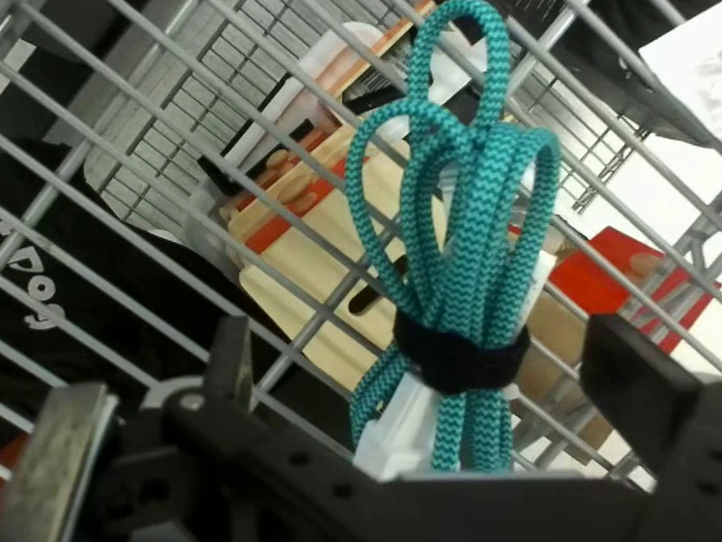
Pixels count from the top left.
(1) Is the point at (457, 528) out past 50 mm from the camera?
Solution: yes
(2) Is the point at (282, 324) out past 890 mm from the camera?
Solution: no
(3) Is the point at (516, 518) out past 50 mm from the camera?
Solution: yes
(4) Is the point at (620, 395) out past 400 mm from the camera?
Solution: no
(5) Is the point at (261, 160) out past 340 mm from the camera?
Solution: yes
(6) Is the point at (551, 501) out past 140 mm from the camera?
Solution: no
